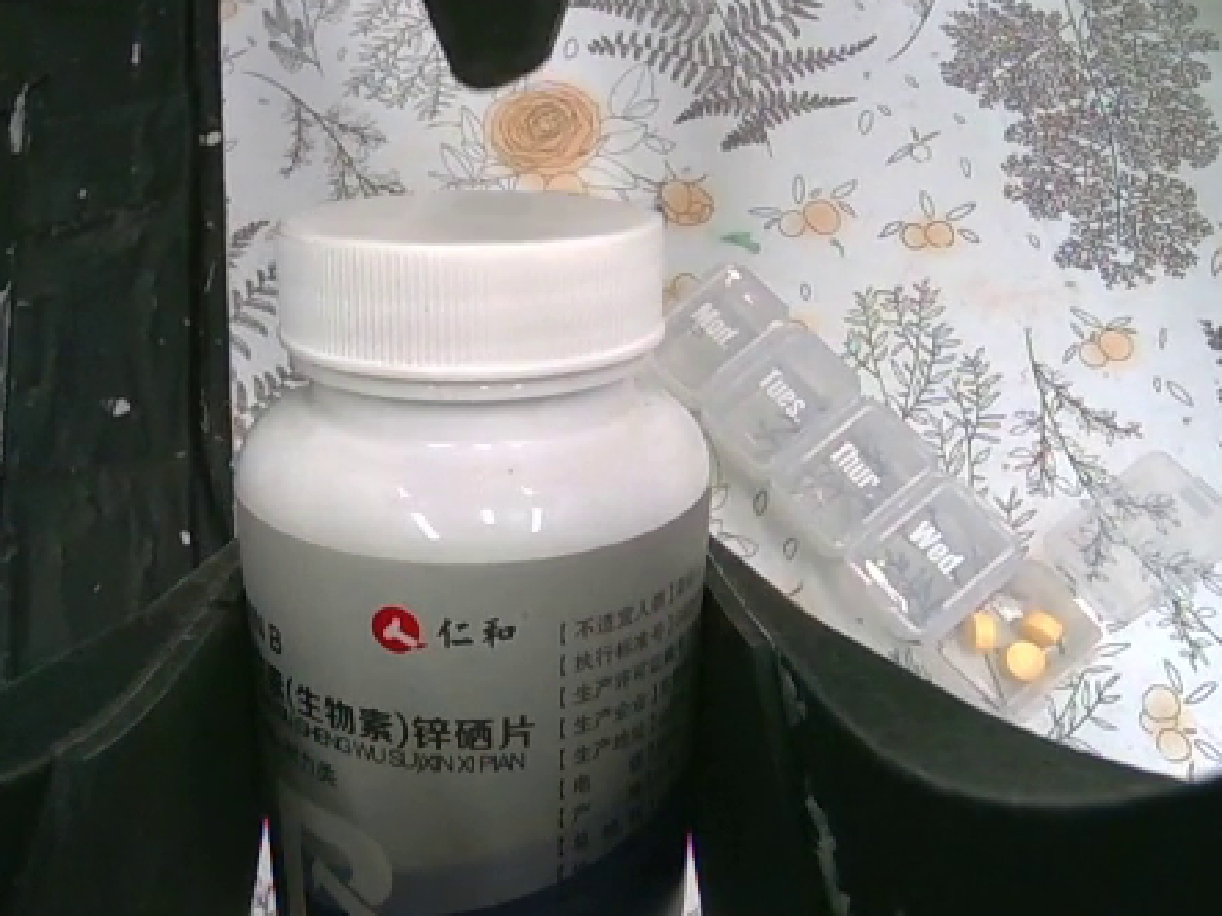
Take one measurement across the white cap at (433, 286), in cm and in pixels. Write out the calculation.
Actual size ≈ 3.6 cm
Edge pixels: (279, 286), (660, 286)
Size in the image = 660 − 279 = 381 px
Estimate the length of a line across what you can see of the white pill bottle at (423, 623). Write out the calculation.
Actual size ≈ 4.6 cm
Edge pixels: (249, 623), (699, 623)
Size in the image = 699 − 249 = 450 px
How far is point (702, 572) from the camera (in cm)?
11.4
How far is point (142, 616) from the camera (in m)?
0.108
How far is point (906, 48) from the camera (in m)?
0.371
